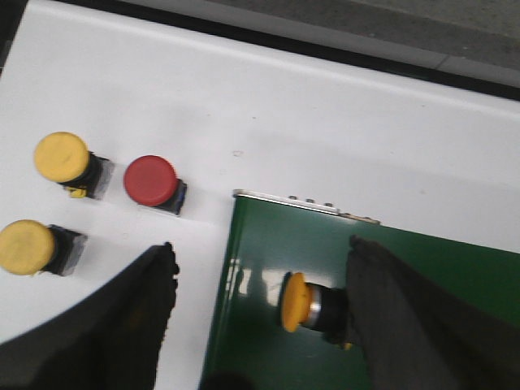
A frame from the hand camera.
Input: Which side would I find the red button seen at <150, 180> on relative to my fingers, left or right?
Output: left
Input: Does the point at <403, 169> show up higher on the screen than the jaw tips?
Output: yes
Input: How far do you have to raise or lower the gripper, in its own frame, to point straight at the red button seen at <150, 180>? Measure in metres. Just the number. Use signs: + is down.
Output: 0.033
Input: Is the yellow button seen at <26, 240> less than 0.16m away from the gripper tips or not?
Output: no
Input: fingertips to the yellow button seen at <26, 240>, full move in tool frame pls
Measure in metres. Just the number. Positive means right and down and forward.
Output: (-0.158, 0.065, 0.150)
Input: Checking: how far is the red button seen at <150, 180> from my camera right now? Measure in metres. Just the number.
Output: 0.294
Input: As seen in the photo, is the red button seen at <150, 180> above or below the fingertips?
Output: above
